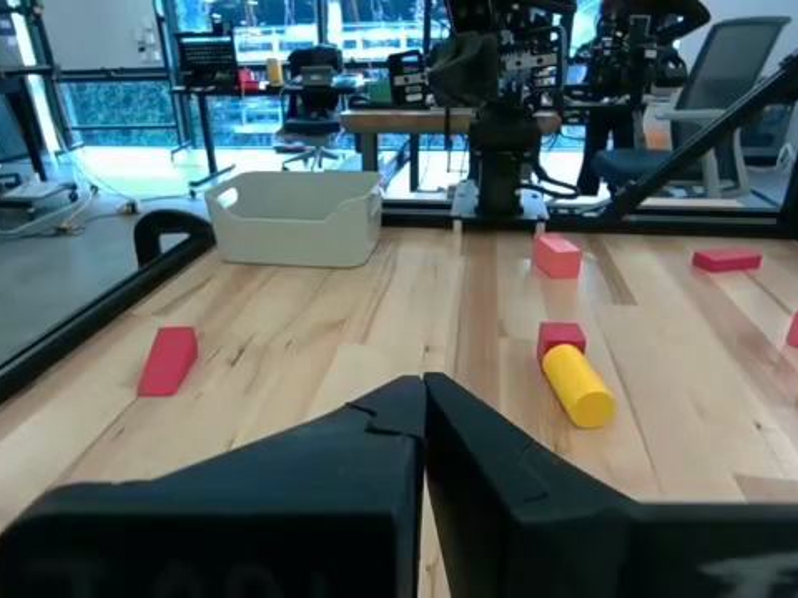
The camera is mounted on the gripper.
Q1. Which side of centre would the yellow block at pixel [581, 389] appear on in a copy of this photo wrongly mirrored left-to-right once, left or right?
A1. left

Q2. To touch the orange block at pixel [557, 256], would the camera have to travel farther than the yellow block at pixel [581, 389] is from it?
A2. yes

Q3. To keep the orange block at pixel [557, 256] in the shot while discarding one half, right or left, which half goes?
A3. left

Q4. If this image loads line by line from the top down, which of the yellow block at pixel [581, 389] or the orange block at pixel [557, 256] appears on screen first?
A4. the orange block

